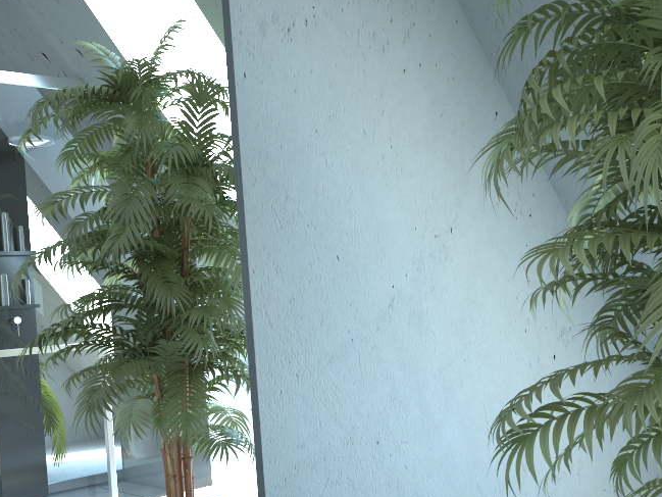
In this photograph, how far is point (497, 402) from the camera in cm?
280

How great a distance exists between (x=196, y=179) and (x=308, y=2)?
0.61m

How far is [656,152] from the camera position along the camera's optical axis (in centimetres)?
129

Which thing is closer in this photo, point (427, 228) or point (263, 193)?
point (263, 193)

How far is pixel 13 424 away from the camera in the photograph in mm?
1874

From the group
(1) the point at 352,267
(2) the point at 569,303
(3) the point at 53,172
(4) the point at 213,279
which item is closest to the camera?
(3) the point at 53,172

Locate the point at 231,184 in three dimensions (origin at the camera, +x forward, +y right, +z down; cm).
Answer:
(226, -24, -16)

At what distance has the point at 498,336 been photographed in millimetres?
2828

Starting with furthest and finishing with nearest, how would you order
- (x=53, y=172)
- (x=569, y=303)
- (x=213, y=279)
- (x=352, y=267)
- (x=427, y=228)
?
(x=569, y=303) > (x=427, y=228) > (x=352, y=267) > (x=213, y=279) > (x=53, y=172)

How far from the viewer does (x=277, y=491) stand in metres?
2.24

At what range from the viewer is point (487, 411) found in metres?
2.76

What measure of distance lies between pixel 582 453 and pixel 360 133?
4.60 feet

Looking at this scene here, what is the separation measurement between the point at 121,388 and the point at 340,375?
616 mm

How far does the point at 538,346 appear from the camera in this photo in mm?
2951

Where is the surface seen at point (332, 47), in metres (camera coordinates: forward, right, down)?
(2.50, 0.00, -0.54)

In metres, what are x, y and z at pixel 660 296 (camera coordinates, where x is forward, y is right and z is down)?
(1.33, 0.49, 0.07)

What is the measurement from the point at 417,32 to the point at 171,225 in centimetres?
103

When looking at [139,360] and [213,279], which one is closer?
[139,360]

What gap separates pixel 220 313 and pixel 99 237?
0.35m

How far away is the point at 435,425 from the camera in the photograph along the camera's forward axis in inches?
103

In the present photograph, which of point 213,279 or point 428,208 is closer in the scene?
point 213,279

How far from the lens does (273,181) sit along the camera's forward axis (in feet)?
7.64

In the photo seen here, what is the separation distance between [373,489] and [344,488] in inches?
4.2
